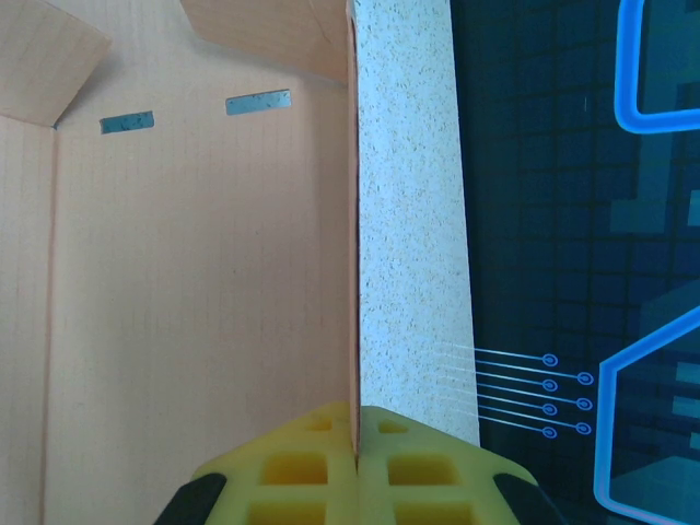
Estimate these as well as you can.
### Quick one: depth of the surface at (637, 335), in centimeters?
Approx. 45.9 centimeters.

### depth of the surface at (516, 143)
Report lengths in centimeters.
Approx. 45.3 centimeters.

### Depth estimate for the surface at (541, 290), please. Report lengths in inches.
Approx. 19.5 inches.

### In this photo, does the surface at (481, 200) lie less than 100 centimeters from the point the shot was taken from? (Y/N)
Y.

